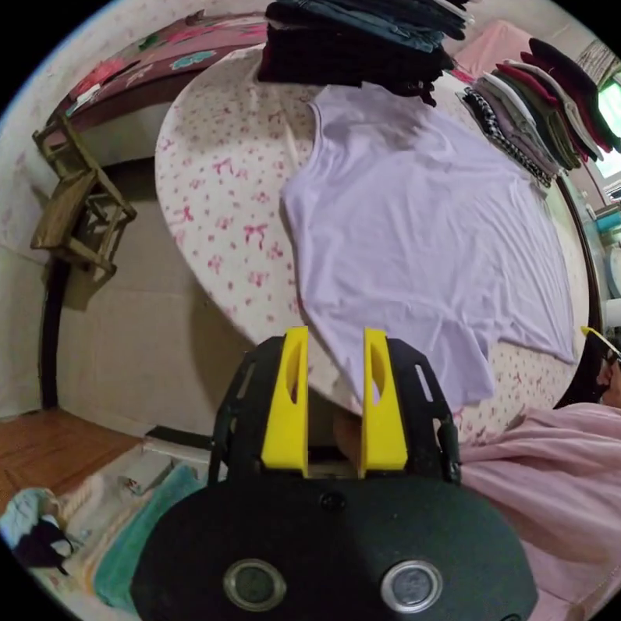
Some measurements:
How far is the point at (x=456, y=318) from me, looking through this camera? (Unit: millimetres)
257 millimetres.
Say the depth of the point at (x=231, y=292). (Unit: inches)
I'd estimate 9.1 inches.
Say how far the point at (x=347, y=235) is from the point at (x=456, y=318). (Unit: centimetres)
It's about 18.5 centimetres.
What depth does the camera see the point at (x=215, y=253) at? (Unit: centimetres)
Roughly 23.8 centimetres from the viewpoint.
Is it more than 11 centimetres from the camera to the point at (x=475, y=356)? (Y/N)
Y
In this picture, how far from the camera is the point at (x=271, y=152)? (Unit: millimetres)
276 millimetres.
